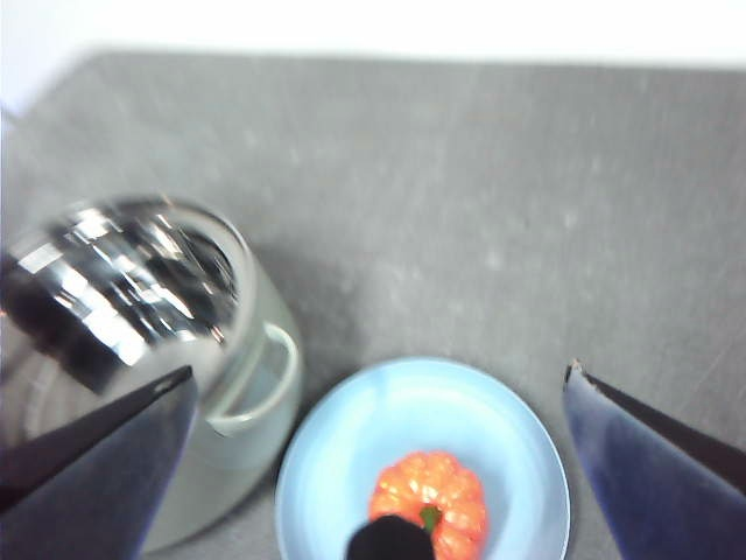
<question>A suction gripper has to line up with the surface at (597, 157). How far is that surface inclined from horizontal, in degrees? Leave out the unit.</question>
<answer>0</answer>
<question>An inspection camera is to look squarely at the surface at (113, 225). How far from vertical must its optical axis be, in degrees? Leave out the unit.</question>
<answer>68</answer>
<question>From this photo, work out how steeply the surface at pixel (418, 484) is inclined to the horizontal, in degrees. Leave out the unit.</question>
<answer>2</answer>
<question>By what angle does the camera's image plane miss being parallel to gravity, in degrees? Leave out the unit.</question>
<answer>51</answer>
